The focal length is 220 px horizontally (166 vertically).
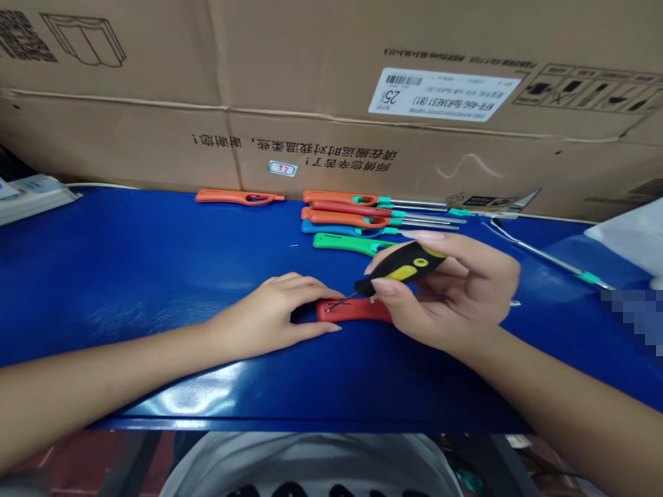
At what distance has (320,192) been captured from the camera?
38.1 centimetres

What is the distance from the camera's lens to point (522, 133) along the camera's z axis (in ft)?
1.032

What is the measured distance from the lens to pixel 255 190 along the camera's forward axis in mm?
380

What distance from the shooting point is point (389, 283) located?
5.47 inches

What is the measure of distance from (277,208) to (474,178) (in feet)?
1.063

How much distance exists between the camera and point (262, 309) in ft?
0.629

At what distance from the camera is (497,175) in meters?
0.391

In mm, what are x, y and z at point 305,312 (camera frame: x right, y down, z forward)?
(-32, 100, 260)

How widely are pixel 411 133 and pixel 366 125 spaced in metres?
0.061

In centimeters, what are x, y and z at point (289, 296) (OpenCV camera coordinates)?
(-4.0, 5.9, 20.3)

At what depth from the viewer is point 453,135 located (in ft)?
1.017

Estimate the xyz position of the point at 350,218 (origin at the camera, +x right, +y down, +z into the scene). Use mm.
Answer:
(27, -62, 351)

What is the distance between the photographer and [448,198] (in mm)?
440

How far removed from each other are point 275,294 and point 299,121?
0.273 meters

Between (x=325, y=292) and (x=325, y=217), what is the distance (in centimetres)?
15.8

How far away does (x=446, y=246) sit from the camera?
0.380 feet
